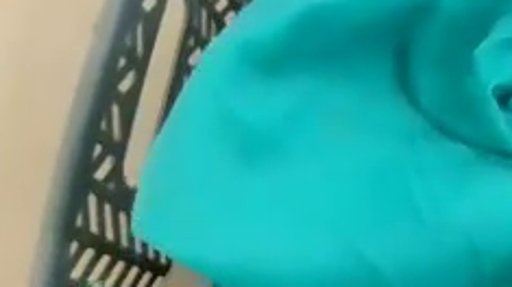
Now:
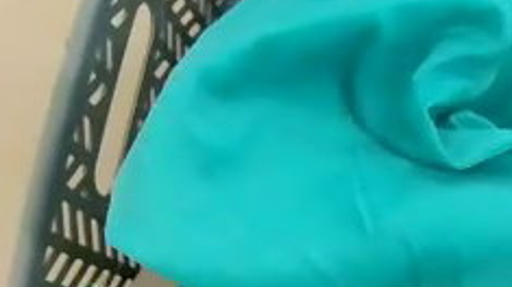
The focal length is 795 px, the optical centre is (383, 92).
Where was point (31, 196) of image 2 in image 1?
[56, 188]
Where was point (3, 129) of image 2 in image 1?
[29, 121]
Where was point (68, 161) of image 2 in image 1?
[95, 151]
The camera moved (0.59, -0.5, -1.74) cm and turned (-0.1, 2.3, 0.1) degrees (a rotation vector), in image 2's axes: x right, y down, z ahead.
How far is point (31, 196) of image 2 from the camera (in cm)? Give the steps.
Same point in image 1: (56, 188)
Lens distortion: too large to triangulate
Depth by eye ≈ 25.3 cm
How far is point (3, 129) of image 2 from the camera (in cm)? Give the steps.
Same point in image 1: (29, 121)
Lens distortion: too large to triangulate
Depth by eye ≈ 40.5 cm
